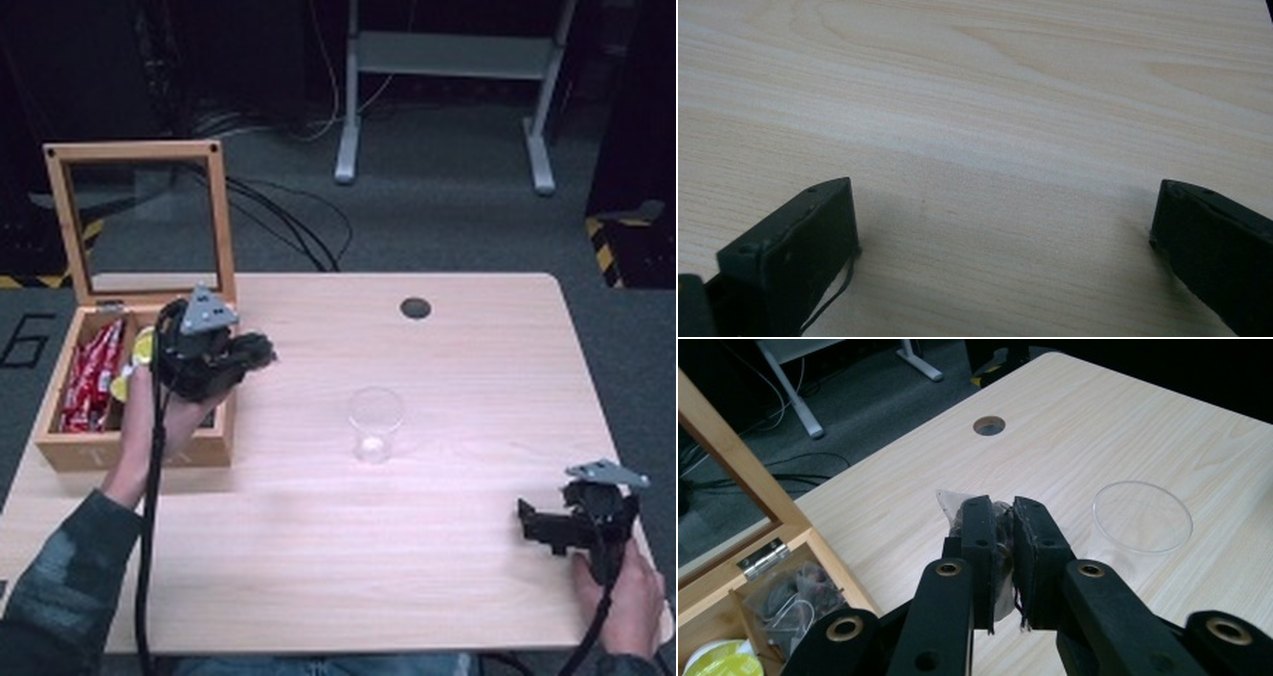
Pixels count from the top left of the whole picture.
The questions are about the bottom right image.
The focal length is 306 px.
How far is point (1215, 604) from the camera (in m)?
0.28
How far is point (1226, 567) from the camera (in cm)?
29.6
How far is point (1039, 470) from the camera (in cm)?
40.3
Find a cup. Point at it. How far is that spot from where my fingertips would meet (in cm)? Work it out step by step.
Where the fingertips would meet: pixel (1001, 528), depth ≈ 11.4 cm
Cup: pixel (1143, 516), depth ≈ 26.8 cm
Ahead = object depth - fingertip depth = 26.8 - 11.4 = 15.4 cm
Right of the fingertips ≈ 13.8 cm
Down from the fingertips ≈ 0.0 cm
Total distance = sqrt(ahead^2 + right^2 + down^2) = sqrt(15.4^2 + 13.8^2 + 0.0^2) = 20.7 cm
